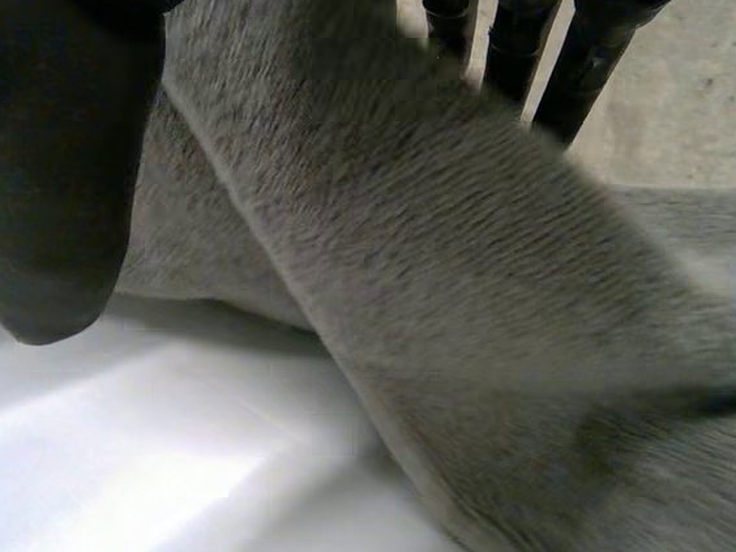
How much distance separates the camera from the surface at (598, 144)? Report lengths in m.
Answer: 0.607
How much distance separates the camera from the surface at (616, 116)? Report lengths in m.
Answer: 0.587
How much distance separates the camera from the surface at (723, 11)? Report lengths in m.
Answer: 0.510
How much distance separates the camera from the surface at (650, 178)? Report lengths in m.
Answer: 0.586
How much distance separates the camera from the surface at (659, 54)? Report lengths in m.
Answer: 0.548
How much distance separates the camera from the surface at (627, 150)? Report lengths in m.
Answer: 0.592
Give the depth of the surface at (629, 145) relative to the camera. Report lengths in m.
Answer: 0.589
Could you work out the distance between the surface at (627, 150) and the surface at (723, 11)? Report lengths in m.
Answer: 0.154
